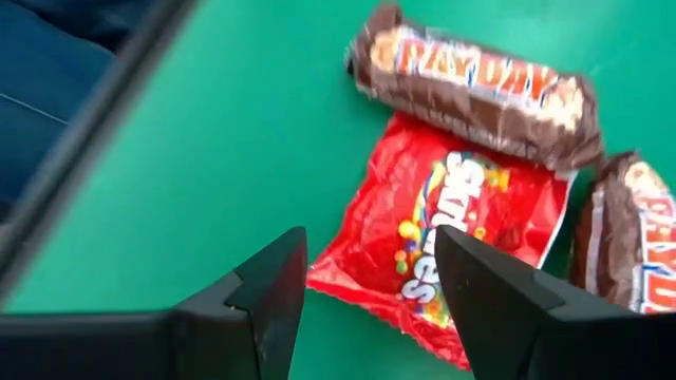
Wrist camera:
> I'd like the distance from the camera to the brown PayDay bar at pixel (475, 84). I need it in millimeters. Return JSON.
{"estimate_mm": 125}
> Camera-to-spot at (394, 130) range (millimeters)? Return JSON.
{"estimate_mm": 136}
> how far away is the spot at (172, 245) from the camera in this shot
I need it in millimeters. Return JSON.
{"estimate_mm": 133}
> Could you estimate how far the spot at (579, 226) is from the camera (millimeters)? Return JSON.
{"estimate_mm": 119}
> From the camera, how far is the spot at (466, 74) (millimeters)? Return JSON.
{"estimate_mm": 125}
